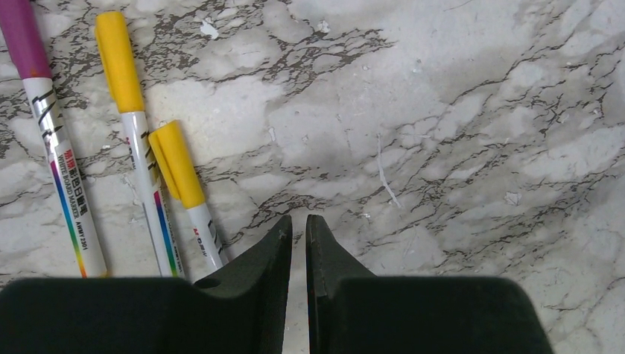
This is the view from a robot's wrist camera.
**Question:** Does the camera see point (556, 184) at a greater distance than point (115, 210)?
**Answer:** yes

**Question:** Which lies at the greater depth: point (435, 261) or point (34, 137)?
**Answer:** point (435, 261)

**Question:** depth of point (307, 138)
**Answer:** 168mm

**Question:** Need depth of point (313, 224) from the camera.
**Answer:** 126mm

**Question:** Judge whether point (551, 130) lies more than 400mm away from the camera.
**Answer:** no

